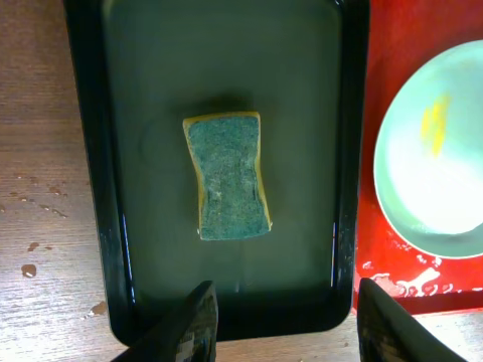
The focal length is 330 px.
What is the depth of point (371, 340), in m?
0.08
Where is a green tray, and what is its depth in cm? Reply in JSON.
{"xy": [118, 201], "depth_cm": 25.1}
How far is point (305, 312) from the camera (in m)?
0.30
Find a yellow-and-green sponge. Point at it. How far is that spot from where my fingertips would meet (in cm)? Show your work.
Where the fingertips would meet: pixel (286, 297), depth ≈ 9.5 cm
Yellow-and-green sponge: pixel (226, 176), depth ≈ 24.0 cm
Ahead = object depth - fingertip depth = 24.0 - 9.5 = 14.5 cm
Right of the fingertips ≈ -4.5 cm
Down from the fingertips ≈ -3.7 cm
Distance = sqrt(ahead^2 + right^2 + down^2) = sqrt(14.5^2 + (-4.5)^2 + (-3.7)^2) = 15.6 cm
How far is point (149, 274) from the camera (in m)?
0.27
